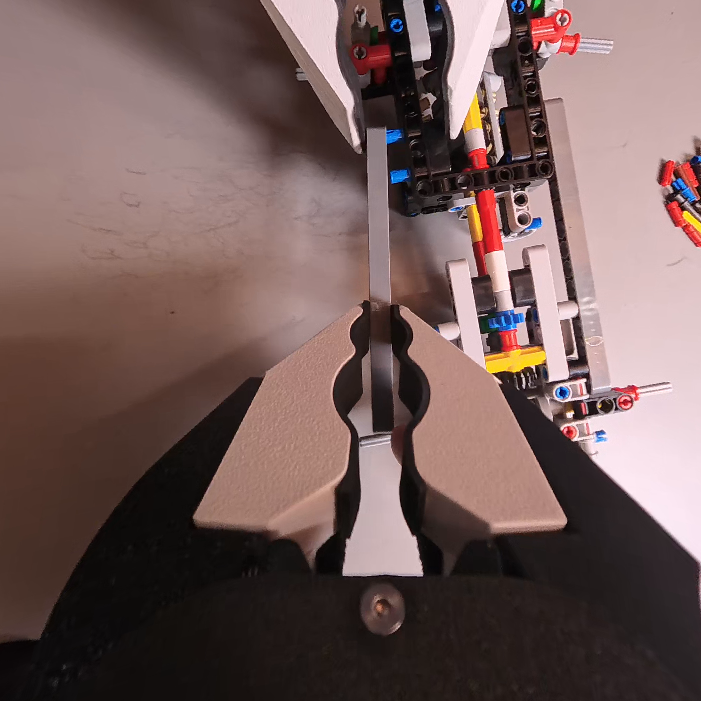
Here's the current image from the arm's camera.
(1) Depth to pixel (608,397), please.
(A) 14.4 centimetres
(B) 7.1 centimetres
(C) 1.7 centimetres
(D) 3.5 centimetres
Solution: A
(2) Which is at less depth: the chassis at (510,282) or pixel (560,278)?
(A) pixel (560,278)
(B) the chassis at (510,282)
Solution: B
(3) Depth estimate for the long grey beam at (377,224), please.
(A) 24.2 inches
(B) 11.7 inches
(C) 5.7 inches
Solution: C
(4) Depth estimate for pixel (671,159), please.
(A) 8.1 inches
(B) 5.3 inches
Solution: A
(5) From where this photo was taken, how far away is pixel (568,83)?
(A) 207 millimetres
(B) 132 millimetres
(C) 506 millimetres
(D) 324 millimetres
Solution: A
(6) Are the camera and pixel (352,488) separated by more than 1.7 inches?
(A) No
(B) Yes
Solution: B
